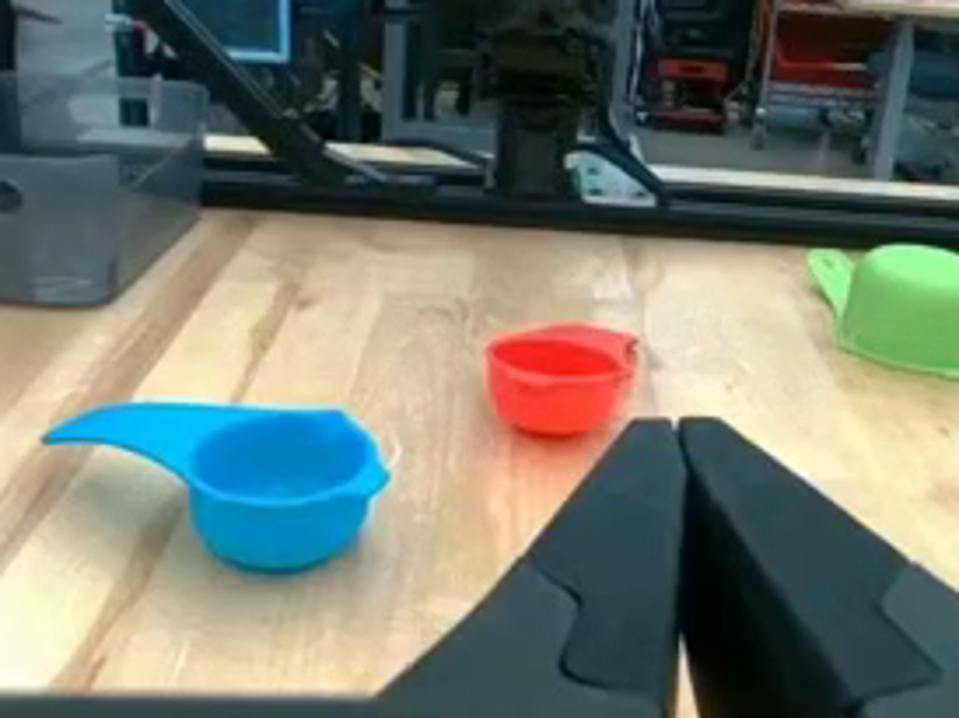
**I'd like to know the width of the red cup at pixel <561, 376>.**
About 6.0 cm.

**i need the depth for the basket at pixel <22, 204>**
About 54.9 cm.

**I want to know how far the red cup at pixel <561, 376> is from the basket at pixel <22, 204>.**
About 27.8 cm.

